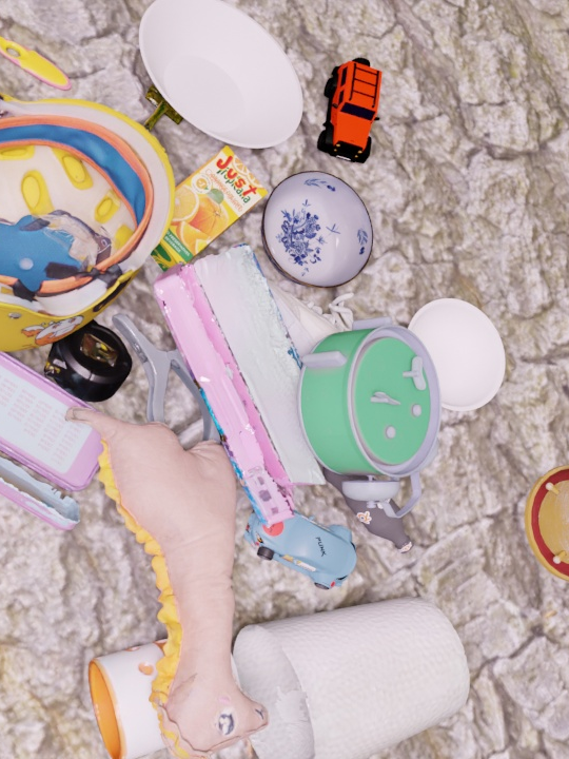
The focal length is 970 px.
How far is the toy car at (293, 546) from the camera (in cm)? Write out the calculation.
Edges: (245, 532), (356, 564)
True span ≈ 10.4 cm
Span in the image = √((356 − 245)² + (564 − 532)²) = 116 px
Distance = focal length × true span ÷ span in the image = 970 × 10.4 ÷ 116 = 87.0 cm
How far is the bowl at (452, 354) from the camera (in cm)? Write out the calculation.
Edges: (439, 298), (484, 405)
True span ≈ 11.3 cm
Span in the image = √((484 − 439)² + (405 − 298)²) = 116 px
Distance = focal length × true span ÷ span in the image = 970 × 11.3 ÷ 116 = 94.5 cm
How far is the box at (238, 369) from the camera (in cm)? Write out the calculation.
Edges: (174, 267), (288, 519)
True span ≈ 23.4 cm
Span in the image = √((288 − 174)² + (519 − 267)²) = 277 px
Distance = focal length × true span ÷ span in the image = 970 × 23.4 ÷ 277 = 81.9 cm
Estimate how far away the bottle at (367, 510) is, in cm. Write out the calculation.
Edges: (323, 468), (409, 550)
True span ≈ 10.9 cm
Span in the image = √((409 − 323)² + (550 − 468)²) = 119 px
Distance = focal length × true span ÷ span in the image = 970 × 10.9 ÷ 119 = 88.8 cm
